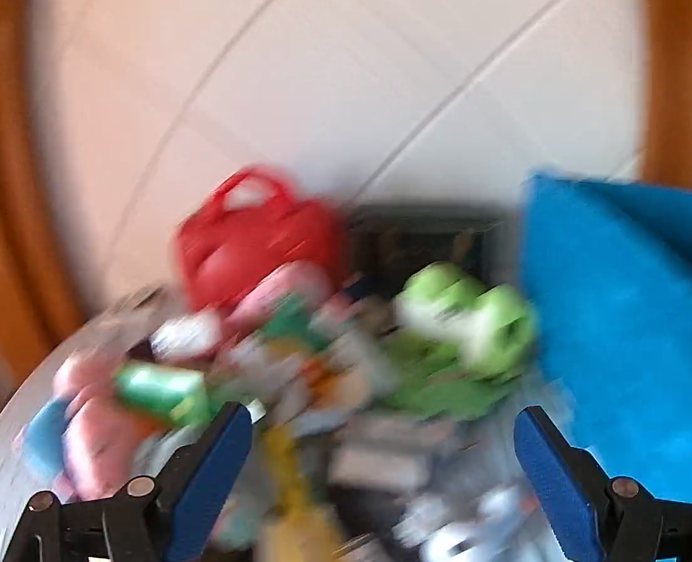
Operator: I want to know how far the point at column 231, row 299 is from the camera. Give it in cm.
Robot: About 60.6 cm from the camera.
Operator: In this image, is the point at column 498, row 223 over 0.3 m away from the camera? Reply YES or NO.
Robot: YES.
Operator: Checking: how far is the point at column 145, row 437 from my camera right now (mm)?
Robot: 342 mm or so.
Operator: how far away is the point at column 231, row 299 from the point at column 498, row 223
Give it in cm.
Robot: I get 48.5 cm.
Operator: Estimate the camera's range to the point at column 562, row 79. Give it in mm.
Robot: The camera is 673 mm from the point at column 562, row 79.
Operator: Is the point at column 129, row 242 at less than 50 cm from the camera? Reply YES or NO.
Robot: NO.
